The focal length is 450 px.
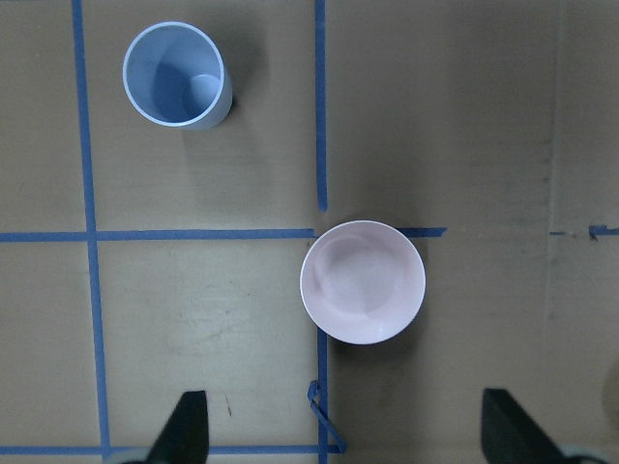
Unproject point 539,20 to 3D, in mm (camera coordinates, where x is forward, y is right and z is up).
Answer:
(439, 222, 208)

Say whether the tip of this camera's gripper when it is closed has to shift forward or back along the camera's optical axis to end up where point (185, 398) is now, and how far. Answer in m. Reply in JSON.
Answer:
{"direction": "back", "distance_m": 0.025}

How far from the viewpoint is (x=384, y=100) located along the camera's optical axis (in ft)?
1.47

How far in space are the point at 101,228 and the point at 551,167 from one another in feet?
1.53

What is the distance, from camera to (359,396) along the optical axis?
19.07 inches

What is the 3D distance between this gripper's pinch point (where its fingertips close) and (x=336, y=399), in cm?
34.8

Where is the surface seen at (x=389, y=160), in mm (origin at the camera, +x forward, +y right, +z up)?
(455, 77, 72)

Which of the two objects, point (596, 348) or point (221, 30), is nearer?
point (221, 30)

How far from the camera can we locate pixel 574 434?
49.0 centimetres

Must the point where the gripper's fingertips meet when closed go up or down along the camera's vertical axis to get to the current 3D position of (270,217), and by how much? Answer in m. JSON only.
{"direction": "up", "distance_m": 0.073}

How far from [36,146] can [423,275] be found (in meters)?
0.41

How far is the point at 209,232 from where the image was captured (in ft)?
1.52

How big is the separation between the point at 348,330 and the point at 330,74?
254 mm

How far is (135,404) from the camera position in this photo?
48.4 cm

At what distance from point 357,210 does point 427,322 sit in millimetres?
142

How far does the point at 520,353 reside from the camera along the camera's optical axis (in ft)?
1.57

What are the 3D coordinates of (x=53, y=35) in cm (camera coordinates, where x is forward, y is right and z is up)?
(44.0, -25.7, 19.4)

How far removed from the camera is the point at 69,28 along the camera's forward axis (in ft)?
1.44

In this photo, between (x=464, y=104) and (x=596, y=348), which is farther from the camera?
(x=596, y=348)

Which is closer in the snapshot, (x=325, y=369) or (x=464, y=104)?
(x=464, y=104)

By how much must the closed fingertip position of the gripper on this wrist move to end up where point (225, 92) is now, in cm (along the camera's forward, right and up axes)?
(21.4, -8.5, 17.5)

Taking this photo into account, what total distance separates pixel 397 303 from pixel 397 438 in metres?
0.16

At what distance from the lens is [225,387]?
1.583ft

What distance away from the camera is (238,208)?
18.13 inches

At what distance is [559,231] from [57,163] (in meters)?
0.52
